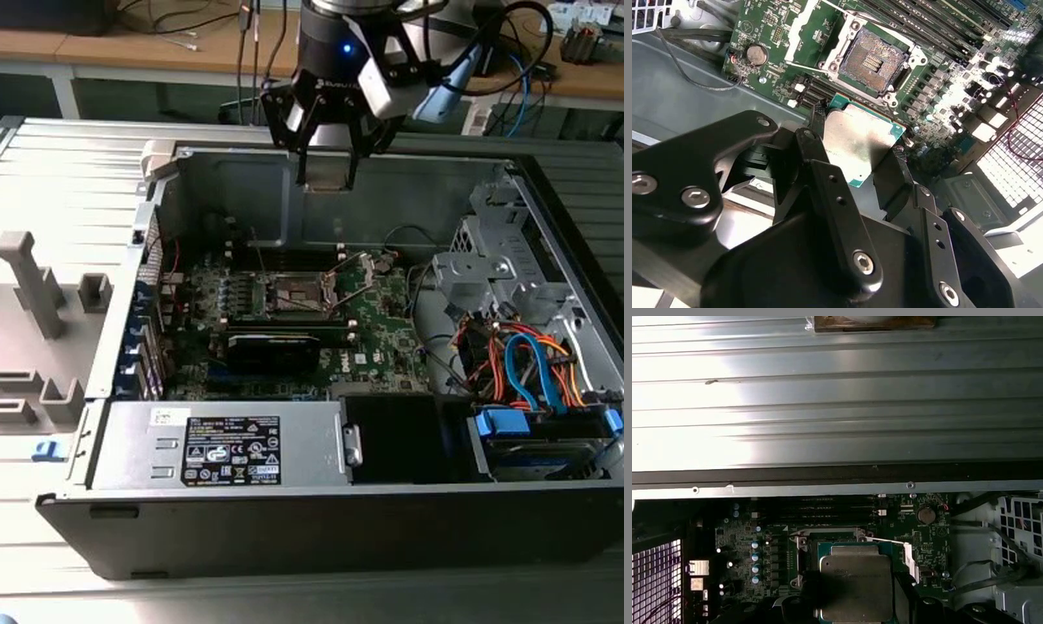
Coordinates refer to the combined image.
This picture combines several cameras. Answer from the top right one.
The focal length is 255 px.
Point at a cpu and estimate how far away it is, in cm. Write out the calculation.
Pixel: (862, 137)
Endpoints: (827, 115), (880, 158)
Size in pixels = √((880 - 827)² + (158 - 115)²) = 68 px
Actual size ≈ 4.2 cm
Distance = focal length × actual size / size in pixels = 255 × 4.2 / 68 = 15.8 cm
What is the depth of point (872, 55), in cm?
26.8
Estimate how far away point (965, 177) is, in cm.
29.2
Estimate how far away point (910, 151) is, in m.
0.334
